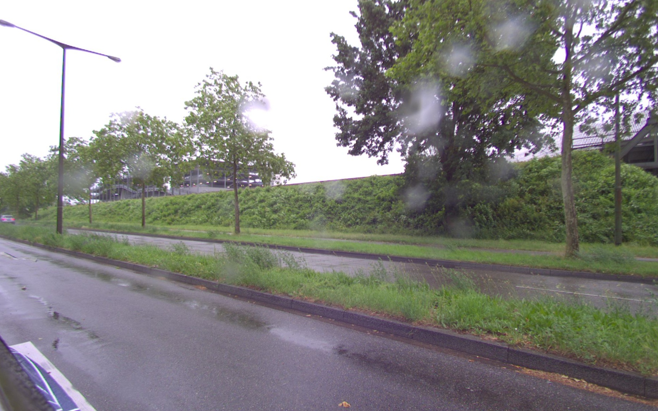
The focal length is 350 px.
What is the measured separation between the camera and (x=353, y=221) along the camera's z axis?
31407 mm

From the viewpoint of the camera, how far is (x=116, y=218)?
6988 cm

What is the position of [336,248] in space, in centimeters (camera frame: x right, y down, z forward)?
(34, 182, 1538)

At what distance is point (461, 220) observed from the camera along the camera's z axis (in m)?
24.5

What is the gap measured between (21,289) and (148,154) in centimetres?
2937

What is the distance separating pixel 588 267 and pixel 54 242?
19.3 metres

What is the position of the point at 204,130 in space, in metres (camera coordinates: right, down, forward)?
(-8.58, -4.99, 24.06)

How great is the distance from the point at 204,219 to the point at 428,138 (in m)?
35.7

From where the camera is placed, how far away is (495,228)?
23.4 metres

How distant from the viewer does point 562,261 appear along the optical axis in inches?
414

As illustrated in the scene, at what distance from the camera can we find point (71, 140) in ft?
141

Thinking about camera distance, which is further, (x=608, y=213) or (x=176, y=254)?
(x=608, y=213)

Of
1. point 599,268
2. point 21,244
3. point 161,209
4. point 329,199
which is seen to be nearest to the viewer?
point 599,268

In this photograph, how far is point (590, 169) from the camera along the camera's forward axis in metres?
24.8

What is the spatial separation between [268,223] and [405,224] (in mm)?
16214

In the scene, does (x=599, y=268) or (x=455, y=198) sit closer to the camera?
(x=599, y=268)

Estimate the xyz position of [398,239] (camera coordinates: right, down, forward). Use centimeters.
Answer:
(425, 202, 2165)

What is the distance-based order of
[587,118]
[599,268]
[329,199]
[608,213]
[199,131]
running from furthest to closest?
[329,199], [199,131], [608,213], [587,118], [599,268]

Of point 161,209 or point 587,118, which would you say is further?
point 161,209

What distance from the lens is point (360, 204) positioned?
3400 centimetres

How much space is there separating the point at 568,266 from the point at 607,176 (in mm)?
16948

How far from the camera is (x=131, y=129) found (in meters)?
30.3

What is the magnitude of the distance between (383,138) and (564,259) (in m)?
14.4
